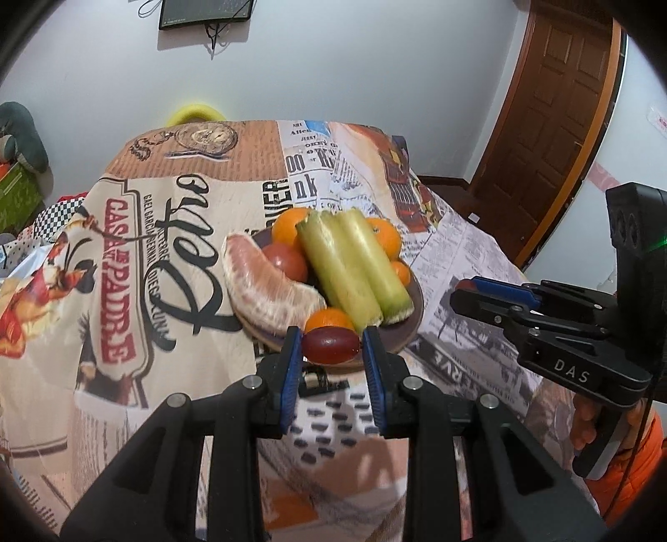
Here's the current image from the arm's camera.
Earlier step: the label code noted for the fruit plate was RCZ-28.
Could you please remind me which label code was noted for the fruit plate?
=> The label code noted for the fruit plate was RCZ-28.
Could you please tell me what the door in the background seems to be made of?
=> Wood, it seems
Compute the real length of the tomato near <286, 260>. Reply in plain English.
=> close to 4.4 centimeters
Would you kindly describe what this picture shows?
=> A gripper holds a small dark red fruit in front of a plate of fruit and green stalk-like pieces on a newspaper-print cloth, with another black gripper device at the right and a brown door in the background.
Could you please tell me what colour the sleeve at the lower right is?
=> Bright orange
